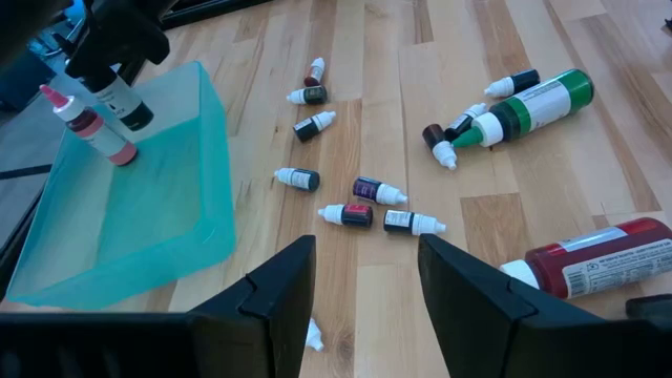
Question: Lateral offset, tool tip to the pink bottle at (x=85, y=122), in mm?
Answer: 302 mm left

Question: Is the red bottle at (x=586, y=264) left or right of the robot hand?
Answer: right

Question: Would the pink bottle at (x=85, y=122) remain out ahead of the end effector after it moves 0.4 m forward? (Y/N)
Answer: N

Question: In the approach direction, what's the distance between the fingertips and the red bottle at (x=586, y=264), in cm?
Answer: about 8.2 cm

